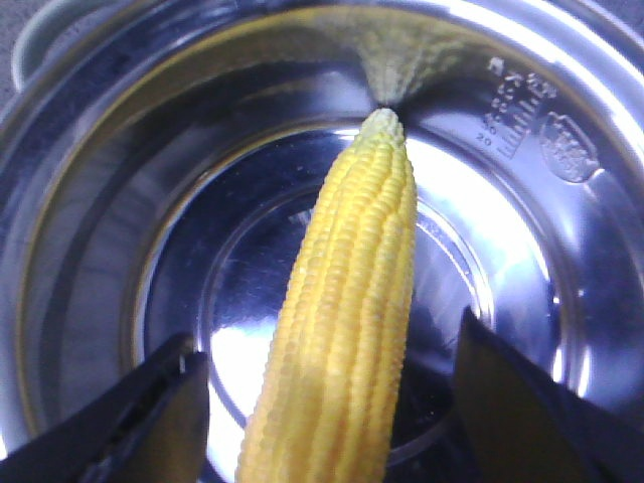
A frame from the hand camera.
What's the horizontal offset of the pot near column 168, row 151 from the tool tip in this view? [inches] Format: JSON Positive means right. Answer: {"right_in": -2.7}
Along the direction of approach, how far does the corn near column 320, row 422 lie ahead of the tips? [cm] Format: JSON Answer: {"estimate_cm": 2.4}
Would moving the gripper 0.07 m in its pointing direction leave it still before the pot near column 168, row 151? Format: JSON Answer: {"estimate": true}
